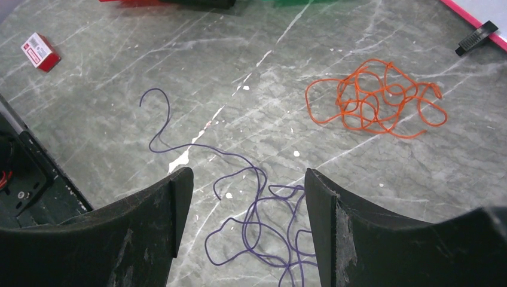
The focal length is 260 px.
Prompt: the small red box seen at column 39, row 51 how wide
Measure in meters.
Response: 0.042

